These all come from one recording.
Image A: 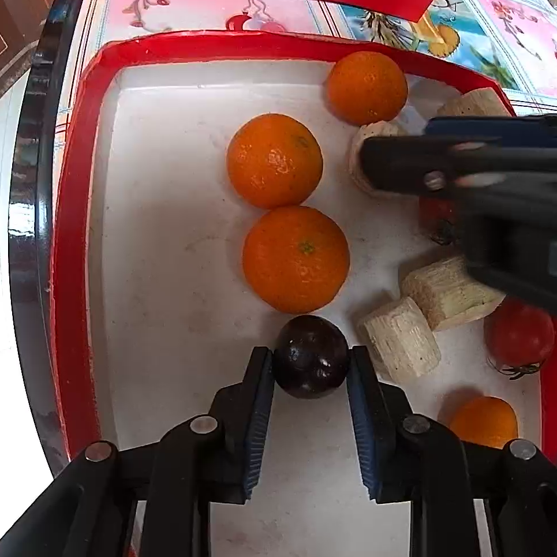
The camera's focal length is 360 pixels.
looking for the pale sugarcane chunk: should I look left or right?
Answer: right
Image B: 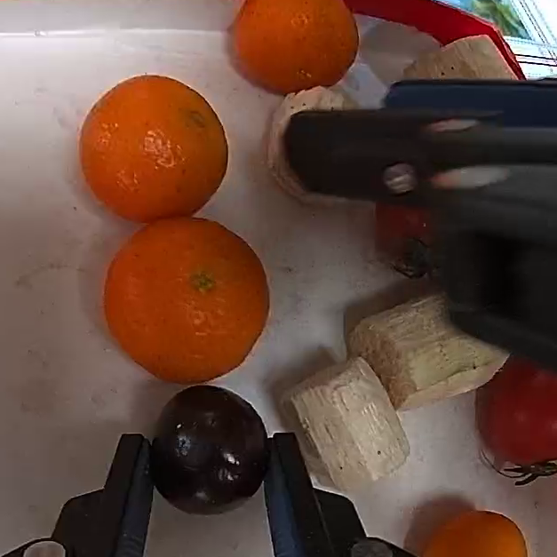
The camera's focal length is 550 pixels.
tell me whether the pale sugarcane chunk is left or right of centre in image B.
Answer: right
